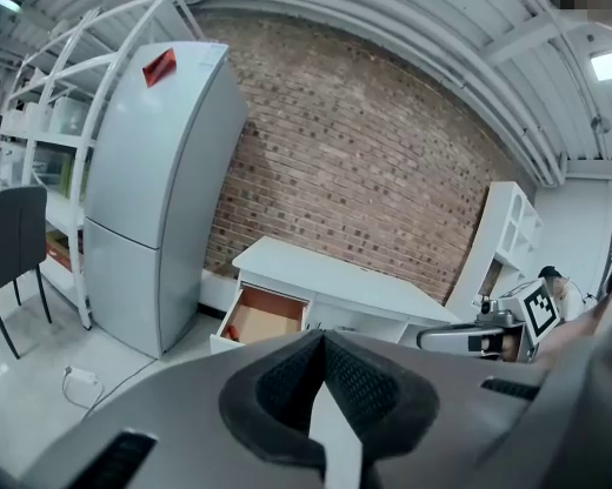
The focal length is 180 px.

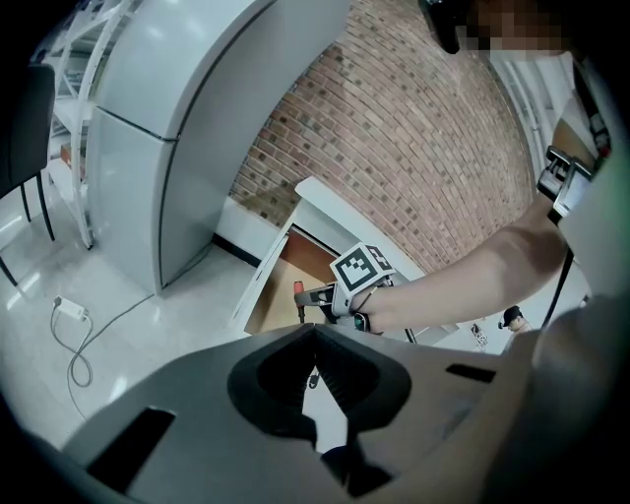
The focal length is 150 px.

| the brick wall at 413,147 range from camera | 26.4 inches |
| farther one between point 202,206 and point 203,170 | Point 202,206 |
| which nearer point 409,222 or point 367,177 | Point 367,177 |
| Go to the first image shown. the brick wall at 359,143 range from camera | 43.9 inches |
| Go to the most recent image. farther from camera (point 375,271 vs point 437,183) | Point 437,183 |
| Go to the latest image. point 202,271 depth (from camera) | 29.6 inches |
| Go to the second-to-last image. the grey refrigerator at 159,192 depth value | 21.8 inches |
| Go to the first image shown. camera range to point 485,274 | 41.0 inches |
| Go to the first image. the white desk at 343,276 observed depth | 36.7 inches |
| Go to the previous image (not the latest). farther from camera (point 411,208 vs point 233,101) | Point 411,208 |
